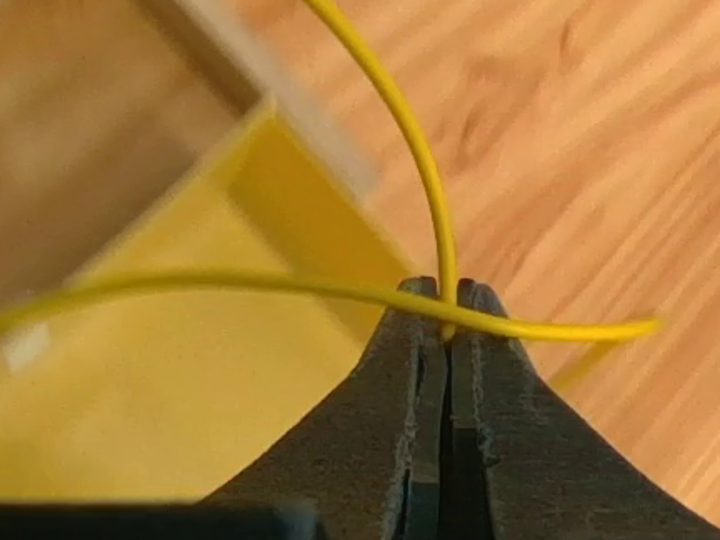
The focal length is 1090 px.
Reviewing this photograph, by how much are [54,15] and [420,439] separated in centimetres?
31.7

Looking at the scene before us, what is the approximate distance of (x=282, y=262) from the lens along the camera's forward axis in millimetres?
367

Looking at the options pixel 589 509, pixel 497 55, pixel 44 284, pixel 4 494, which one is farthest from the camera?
pixel 497 55

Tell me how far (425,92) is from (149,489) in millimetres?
174

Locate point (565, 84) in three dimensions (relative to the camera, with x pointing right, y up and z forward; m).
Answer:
(0.083, 0.075, 0.428)

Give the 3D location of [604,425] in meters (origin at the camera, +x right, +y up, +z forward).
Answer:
(0.088, -0.055, 0.388)

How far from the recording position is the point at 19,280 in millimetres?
346

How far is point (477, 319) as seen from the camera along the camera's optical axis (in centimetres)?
12.7

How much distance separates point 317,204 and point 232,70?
66 millimetres

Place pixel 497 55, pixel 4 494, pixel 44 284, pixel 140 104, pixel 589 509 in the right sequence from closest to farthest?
pixel 589 509 → pixel 4 494 → pixel 44 284 → pixel 140 104 → pixel 497 55

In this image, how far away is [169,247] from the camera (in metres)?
0.357

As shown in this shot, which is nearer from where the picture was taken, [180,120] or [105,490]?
[105,490]

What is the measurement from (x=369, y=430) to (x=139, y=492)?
256mm

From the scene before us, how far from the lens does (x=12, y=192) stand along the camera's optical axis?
0.353m

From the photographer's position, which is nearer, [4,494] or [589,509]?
[589,509]

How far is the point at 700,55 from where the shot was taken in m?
0.453

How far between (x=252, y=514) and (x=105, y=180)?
33.9 centimetres

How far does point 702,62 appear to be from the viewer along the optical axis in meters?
0.452

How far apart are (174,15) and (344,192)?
10.2 cm

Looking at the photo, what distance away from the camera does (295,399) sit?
35.7 cm

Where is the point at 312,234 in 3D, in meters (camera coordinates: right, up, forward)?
(-0.015, 0.012, 0.350)

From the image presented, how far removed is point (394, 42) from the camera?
410 mm

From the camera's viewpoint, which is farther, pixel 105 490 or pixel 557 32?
pixel 557 32
